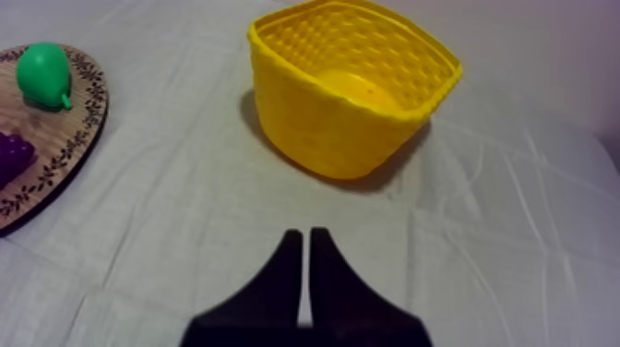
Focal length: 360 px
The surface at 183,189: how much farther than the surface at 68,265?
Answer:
7.6 cm
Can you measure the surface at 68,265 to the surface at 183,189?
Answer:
12.2 cm
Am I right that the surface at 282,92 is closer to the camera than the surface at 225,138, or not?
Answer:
yes
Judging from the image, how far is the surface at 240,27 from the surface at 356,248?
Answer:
37.9 cm
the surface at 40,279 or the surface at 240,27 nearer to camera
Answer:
the surface at 40,279
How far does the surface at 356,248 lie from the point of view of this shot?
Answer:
30.8 cm
